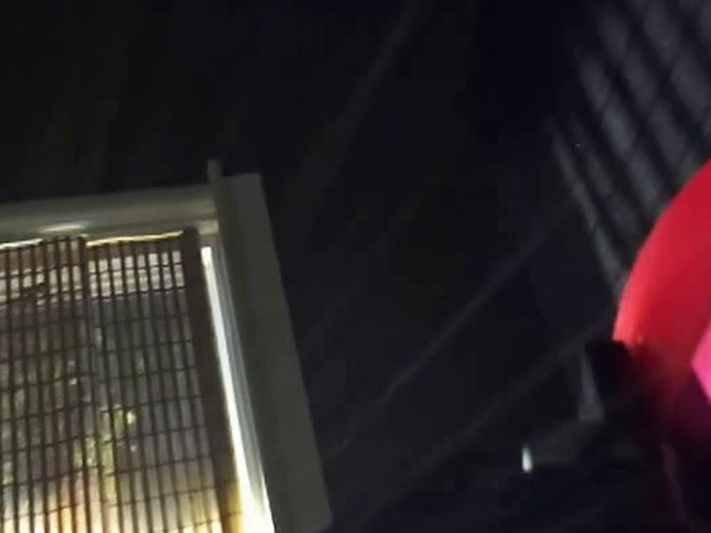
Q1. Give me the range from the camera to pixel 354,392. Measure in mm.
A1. 1473

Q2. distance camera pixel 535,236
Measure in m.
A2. 0.947

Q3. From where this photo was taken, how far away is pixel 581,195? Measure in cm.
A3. 82.4

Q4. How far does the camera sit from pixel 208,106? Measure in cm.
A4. 174.8

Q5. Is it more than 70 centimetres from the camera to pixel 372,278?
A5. yes

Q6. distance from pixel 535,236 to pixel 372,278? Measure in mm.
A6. 522

